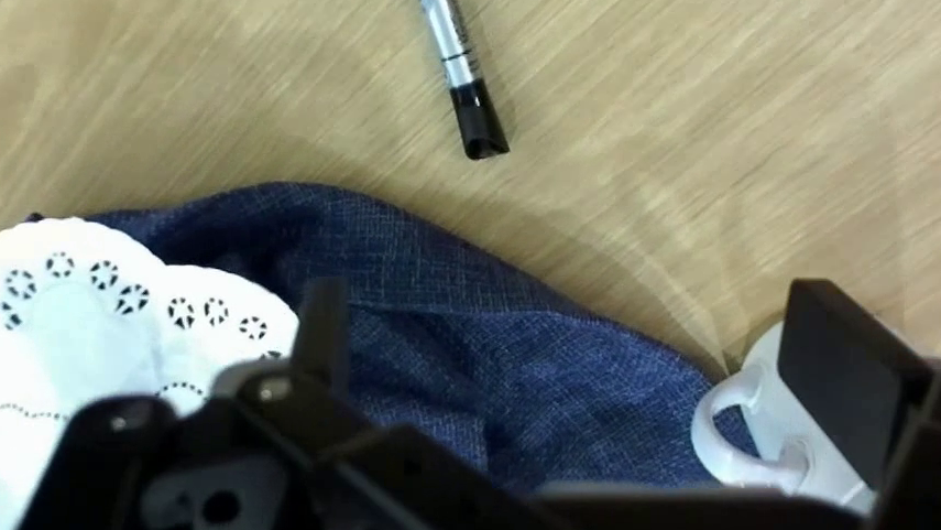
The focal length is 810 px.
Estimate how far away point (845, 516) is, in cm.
9.4
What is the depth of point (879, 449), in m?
0.13
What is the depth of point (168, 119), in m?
0.40
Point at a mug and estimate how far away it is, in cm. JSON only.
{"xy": [802, 466], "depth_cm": 31.6}
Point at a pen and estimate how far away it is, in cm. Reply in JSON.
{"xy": [484, 141], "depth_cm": 37.5}
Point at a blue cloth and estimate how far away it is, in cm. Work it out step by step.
Location: (548, 392)
Endpoints: (180, 206), (710, 482)
Apparent size = √((710 − 180)² + (482 − 206)²) = 598 px
Actual size ≈ 29.7 cm
Depth = focal length × actual size ÷ apparent size = 810 × 29.7 ÷ 598 = 40.2 cm
